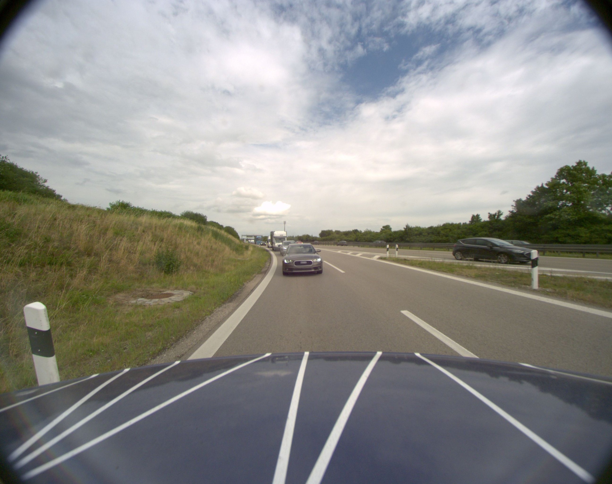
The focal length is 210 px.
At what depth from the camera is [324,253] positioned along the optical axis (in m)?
25.0

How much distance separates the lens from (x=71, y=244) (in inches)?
300

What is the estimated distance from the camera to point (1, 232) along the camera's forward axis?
5936 mm

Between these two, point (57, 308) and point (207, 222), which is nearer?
point (57, 308)

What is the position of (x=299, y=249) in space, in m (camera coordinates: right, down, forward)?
(-0.39, 0.27, 11.24)

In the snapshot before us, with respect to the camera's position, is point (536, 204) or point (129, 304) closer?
point (129, 304)

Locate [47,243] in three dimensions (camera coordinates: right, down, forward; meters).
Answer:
(-8.22, -0.03, 6.79)

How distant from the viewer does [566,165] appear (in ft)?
101

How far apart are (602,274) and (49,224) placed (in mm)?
21437

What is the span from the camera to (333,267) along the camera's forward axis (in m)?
13.1

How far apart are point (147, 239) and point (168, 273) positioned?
449 cm

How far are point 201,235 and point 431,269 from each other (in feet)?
69.8

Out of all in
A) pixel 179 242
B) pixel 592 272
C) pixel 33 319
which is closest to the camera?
pixel 33 319

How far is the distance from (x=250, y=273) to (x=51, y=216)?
788cm

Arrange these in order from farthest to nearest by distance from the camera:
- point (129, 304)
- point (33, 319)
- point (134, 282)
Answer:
point (134, 282) > point (129, 304) > point (33, 319)

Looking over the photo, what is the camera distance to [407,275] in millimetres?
9510

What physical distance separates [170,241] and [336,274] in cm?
1112

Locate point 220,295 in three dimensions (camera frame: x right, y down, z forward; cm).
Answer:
(-250, 145, 616)

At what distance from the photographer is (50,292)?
16.9 ft

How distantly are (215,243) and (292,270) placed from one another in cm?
1736

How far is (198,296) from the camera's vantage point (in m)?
7.14

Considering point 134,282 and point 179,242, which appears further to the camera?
point 179,242

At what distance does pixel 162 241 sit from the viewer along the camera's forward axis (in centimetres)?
1325
